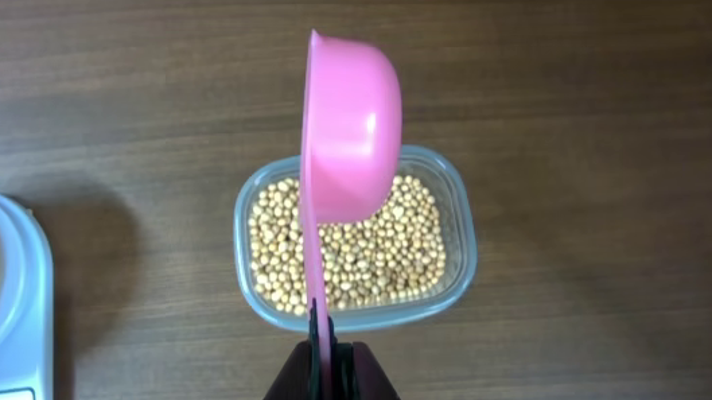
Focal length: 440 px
> If I'm looking through this camera, how far away is the point at (668, 331) (cm)?
36.2 centimeters
> Any idea how far the point at (160, 116) is from the point at (76, 18) (cm)?
13.4 centimeters
> depth from camera for the point at (76, 18)
In cm, please.
39.6 centimeters
> How far does the point at (160, 116) lie from the point of view of this shot (cm)?
37.9 centimeters
> Can you tell how far the point at (10, 22) is from the camera (cm)?
39.1 centimeters
